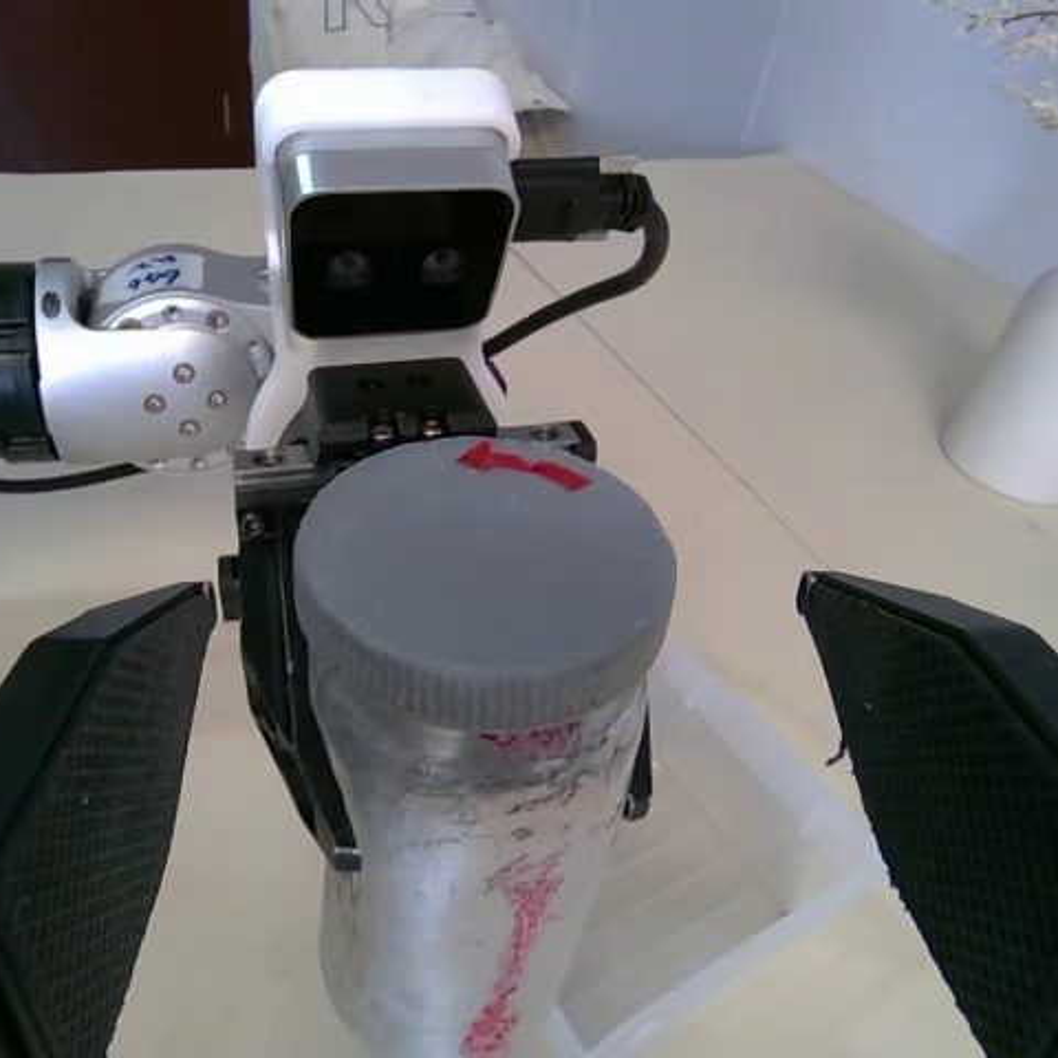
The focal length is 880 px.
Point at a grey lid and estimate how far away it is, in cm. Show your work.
Position in the image: (474, 600)
Opposite edges: (296, 574), (673, 596)
Apparent span = sqrt((673 - 296)**2 + (596 - 574)**2) = 378 px
Real span ~ 4.2 cm
Depth = focal length * real span / apparent span = 880 * 4.2 / 378 = 9.8 cm
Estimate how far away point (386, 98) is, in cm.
15.0
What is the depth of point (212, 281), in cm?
22.8
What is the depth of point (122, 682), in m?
0.08
